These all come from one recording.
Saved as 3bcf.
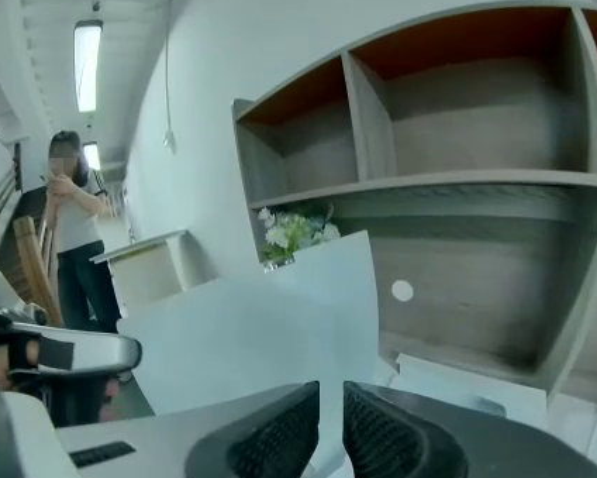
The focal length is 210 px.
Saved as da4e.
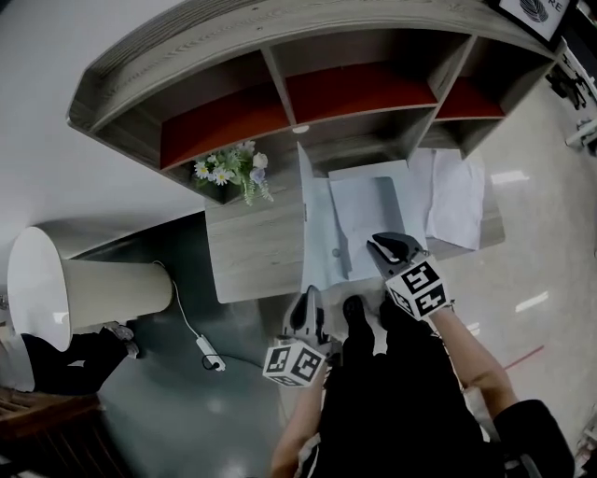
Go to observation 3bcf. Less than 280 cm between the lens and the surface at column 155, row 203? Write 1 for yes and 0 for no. 1
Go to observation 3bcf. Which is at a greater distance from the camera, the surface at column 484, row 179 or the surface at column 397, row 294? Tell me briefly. The surface at column 397, row 294 is the more distant one.
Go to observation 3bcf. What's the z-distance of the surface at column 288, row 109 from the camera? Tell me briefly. About 46.5 cm from the camera.
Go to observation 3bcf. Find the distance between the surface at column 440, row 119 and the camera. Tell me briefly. Estimated at 30.1 cm.
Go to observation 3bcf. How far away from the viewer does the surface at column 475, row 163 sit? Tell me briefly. Looks like 27.5 cm.
